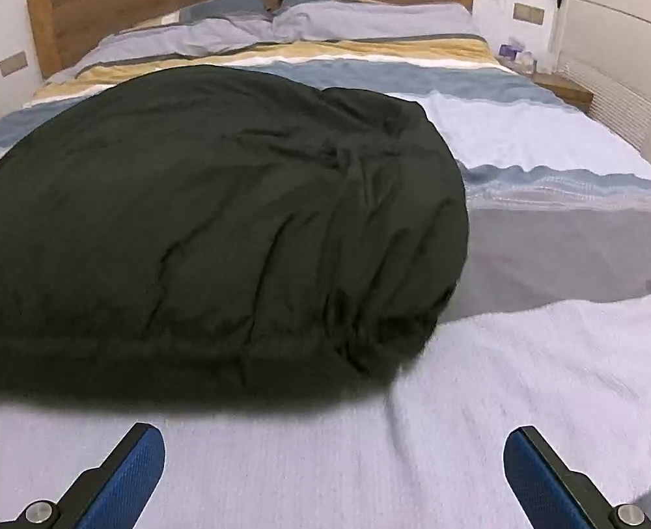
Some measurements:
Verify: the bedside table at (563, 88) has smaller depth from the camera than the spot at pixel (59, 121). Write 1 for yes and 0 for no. 0
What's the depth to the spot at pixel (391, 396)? approximately 23.7 centimeters
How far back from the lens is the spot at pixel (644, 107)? approximately 106.7 centimeters
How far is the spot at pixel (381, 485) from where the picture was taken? approximately 19.4 centimeters
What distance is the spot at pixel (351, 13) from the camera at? approximately 113.4 centimeters
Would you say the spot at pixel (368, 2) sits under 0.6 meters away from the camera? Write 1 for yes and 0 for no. 0
